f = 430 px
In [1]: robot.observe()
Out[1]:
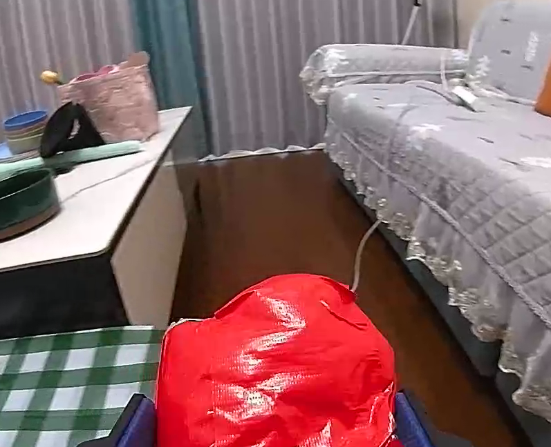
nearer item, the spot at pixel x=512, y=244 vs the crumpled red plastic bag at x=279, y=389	the crumpled red plastic bag at x=279, y=389
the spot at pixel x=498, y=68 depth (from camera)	57.0 inches
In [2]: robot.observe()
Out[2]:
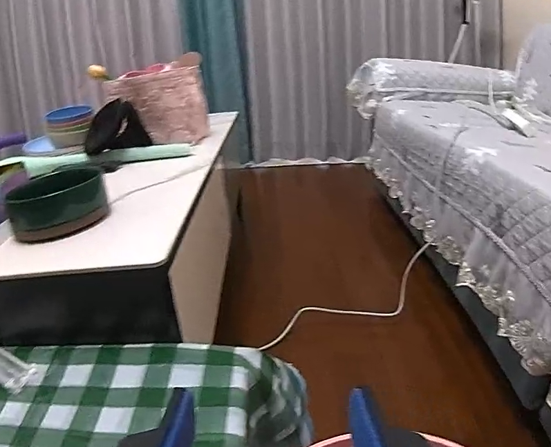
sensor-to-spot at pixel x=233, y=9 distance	77.2 inches
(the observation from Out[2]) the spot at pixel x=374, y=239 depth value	54.7 inches
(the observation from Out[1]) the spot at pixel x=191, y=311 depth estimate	39.6 inches
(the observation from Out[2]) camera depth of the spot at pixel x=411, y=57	82.1 inches
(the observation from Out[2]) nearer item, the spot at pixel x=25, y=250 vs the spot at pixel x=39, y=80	the spot at pixel x=25, y=250
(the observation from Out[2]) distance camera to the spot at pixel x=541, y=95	55.3 inches
